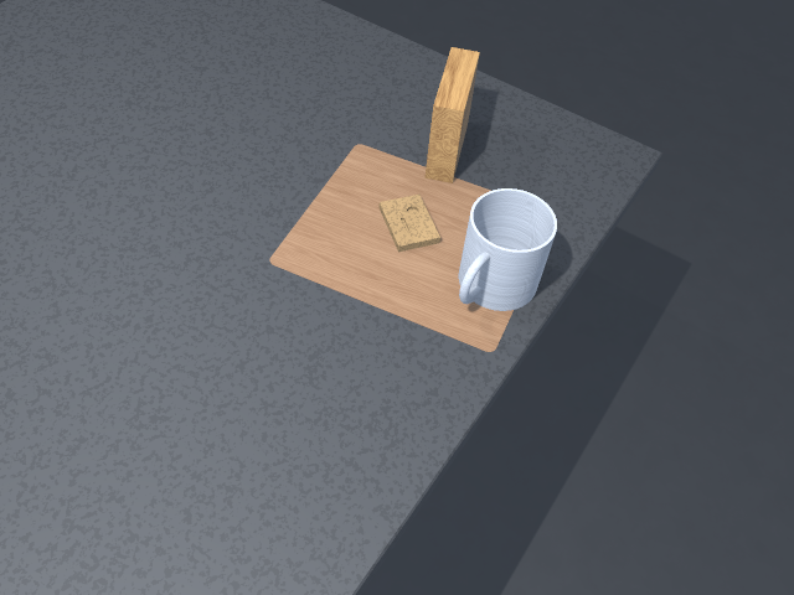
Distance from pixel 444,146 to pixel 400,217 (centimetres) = 10 cm
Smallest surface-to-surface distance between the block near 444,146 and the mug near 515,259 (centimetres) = 11 cm
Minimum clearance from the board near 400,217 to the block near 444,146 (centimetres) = 4 cm
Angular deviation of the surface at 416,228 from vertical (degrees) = 90°
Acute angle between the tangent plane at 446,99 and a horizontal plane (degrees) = 0°
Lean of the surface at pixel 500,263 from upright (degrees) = 0°
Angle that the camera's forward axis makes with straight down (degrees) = 37°
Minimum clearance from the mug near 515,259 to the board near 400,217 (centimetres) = 4 cm
